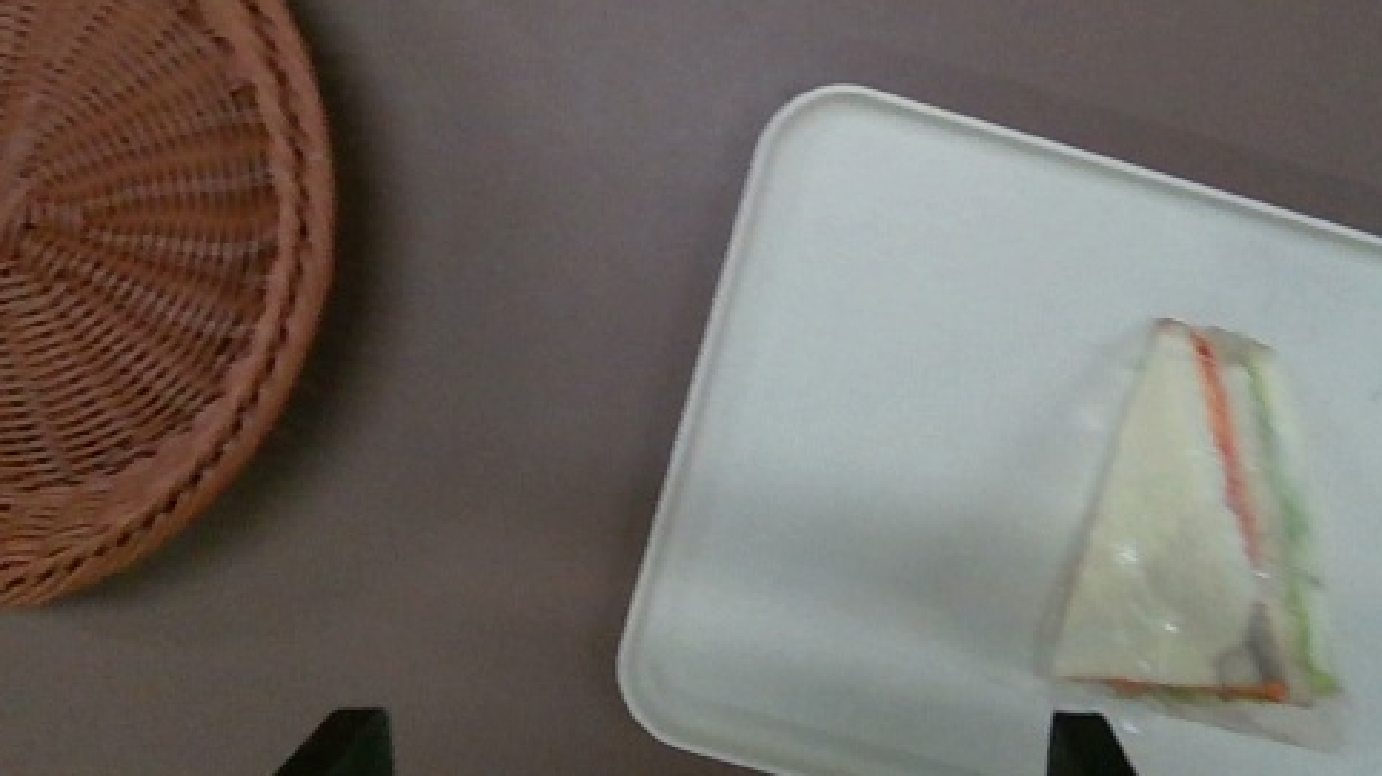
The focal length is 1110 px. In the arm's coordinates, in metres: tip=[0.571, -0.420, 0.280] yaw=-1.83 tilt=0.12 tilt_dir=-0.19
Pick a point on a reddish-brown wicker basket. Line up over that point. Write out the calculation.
Reddish-brown wicker basket: at (113, 181)
Where the gripper would land: (783, 469)
Gap right in the picture ~ -0.256 m
Gap up in the picture ~ 0.115 m
Picture right, in the arm's axes = (cos(yaw), sin(yaw)) = (cos(-1.83), sin(-1.83)) = (-0.256, -0.967)
Picture up, in the arm's axes = (-sin(yaw), cos(yaw)) = (0.967, -0.256)
Move = gap right * picture right + gap up * picture up = -0.256 * (-0.256, -0.967) + 0.115 * (0.967, -0.256) = (0.177, 0.218) m
Target = tip + move = (0.571, -0.420) + (0.177, 0.218) = (0.748, -0.202) m
Length of the move = sqrt(0.177**2 + 0.218**2) = 0.281 m
Lined up before moving (within 0.02 m)? 0.281 >= 0.02, so no
